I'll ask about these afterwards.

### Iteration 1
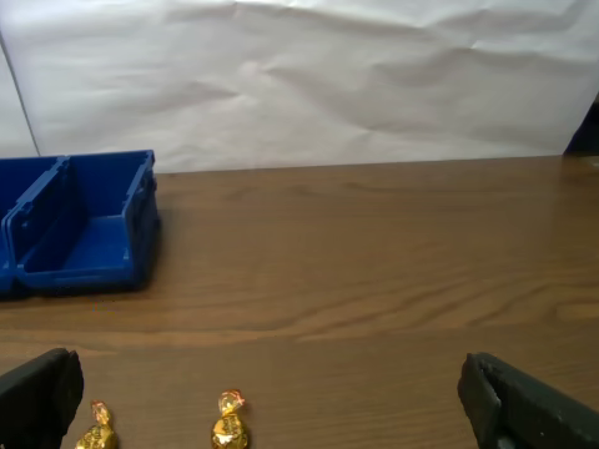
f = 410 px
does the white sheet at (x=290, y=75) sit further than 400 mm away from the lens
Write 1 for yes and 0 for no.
1

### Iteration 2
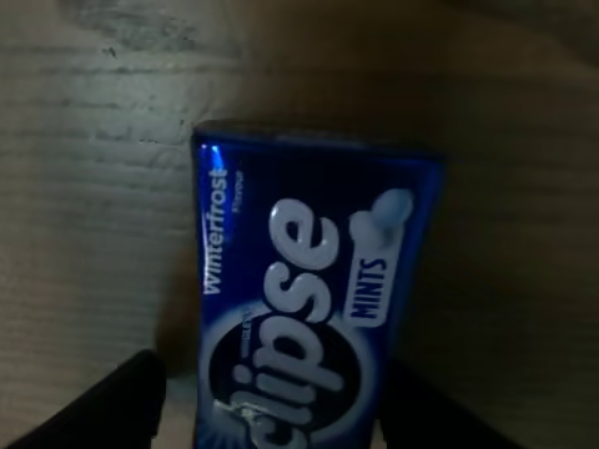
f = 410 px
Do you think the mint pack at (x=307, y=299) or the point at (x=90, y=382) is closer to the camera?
In the comparison between the mint pack at (x=307, y=299) and the point at (x=90, y=382), the closer to the camera is the mint pack at (x=307, y=299).
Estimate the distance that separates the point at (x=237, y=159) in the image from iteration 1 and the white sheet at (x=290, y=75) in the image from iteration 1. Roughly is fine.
The point at (x=237, y=159) in the image from iteration 1 and the white sheet at (x=290, y=75) in the image from iteration 1 are 139 mm apart.

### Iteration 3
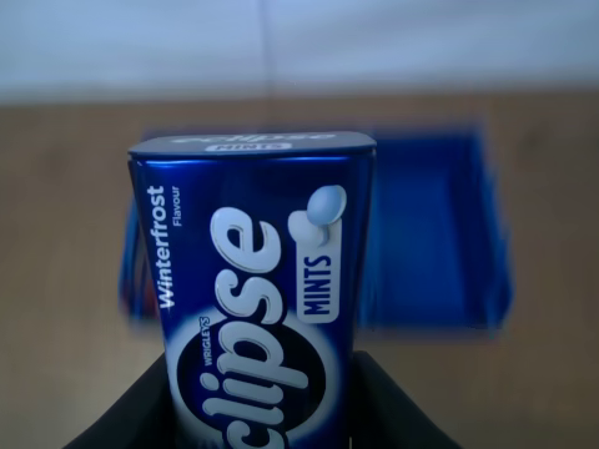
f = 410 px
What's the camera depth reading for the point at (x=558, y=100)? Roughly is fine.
The camera is separated from the point at (x=558, y=100) by 458 mm.

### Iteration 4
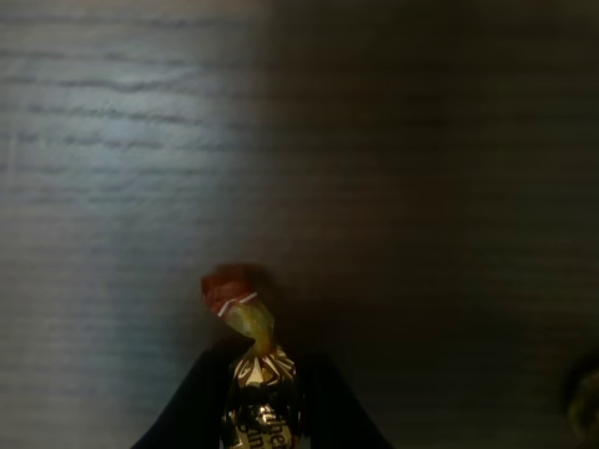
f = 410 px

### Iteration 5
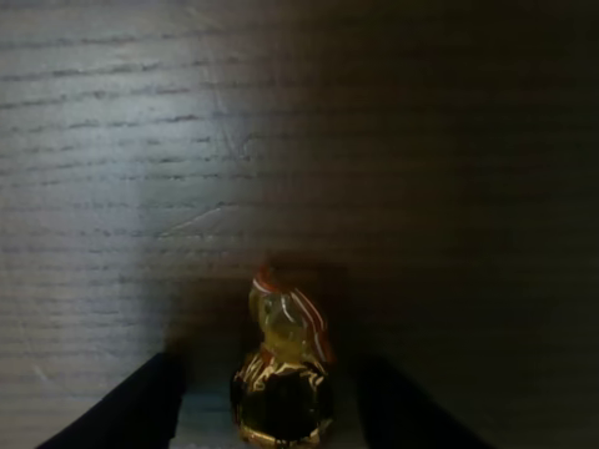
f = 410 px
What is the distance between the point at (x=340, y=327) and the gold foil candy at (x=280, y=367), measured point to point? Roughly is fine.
The 3D distance between the point at (x=340, y=327) and the gold foil candy at (x=280, y=367) comes to 21 mm.
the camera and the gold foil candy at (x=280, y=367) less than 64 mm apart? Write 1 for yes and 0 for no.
0
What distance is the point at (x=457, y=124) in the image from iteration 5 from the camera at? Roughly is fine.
The point at (x=457, y=124) in the image from iteration 5 sits 85 mm from the camera.
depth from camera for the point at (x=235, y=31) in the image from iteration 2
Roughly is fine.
The distance from the camera to the point at (x=235, y=31) in the image from iteration 2 is 77 mm.
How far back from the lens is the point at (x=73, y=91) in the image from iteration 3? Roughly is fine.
The point at (x=73, y=91) in the image from iteration 3 is at a depth of 482 mm.
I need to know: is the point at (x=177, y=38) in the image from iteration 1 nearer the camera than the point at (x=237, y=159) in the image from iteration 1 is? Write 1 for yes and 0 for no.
1
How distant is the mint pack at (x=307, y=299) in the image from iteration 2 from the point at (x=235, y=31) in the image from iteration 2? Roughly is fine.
The straight-line distance between the point at (x=235, y=31) in the image from iteration 2 and the mint pack at (x=307, y=299) in the image from iteration 2 is 52 mm.
